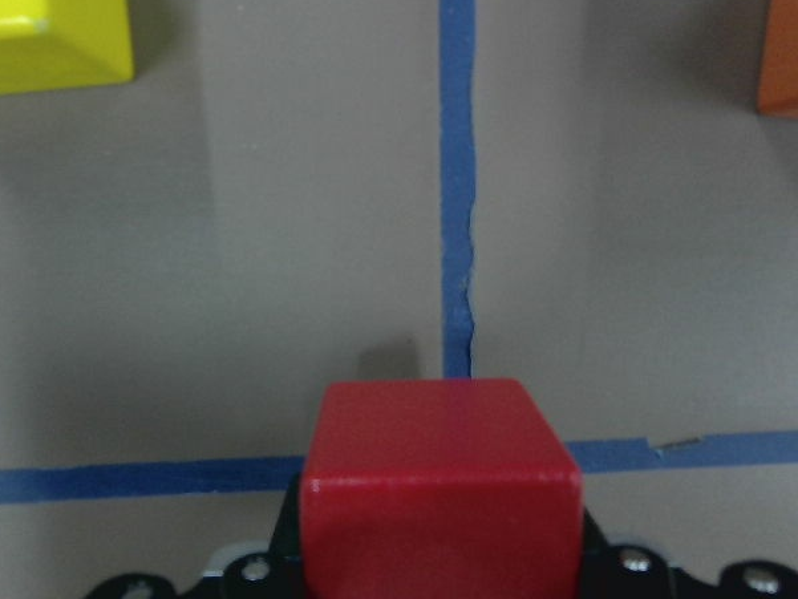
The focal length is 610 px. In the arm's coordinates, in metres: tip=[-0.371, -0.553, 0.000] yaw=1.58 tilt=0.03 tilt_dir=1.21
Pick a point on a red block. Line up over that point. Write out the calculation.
Red block: pixel (442, 493)
Going straight down, the gripper lands at: (422, 496)
Gap right in the image ≈ -0.002 m
Gap up in the image ≈ 0.025 m
Image right, in the arm's axes = (cos(yaw), sin(yaw)) = (cos(1.58), sin(1.58)) = (-0.009, 1.000)
Image up, in the arm's axes = (-sin(yaw), cos(yaw)) = (-1.000, -0.009)
Move = gap right · image right + gap up · image up = -0.002 · (-0.009, 1.000) + 0.025 · (-1.000, -0.009) = (-0.025, -0.002) m
New position = tip + move = (-0.371, -0.553) + (-0.025, -0.002) = (-0.396, -0.555) m
Length of the move = √((-0.025)² + (-0.002)²) = 0.025 m
Lined up before moving (within 0.02 m)? 0.025 ≥ 0.02, so no
